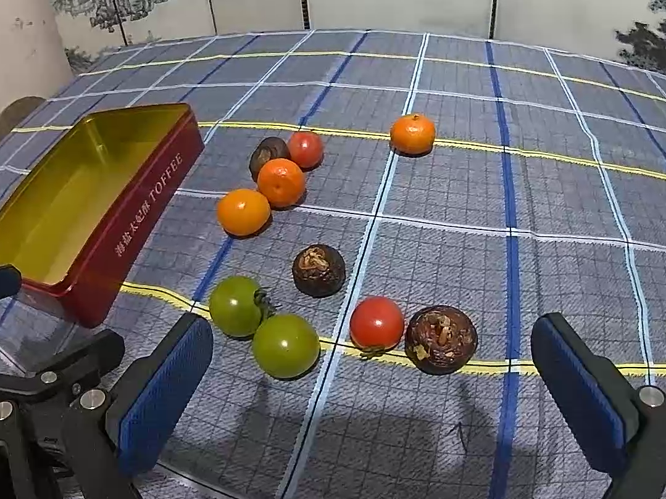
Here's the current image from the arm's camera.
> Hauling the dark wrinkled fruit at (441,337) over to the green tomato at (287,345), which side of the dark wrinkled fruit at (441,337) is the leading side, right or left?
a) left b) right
a) left
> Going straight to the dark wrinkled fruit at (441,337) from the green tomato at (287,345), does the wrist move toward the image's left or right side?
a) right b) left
a) right
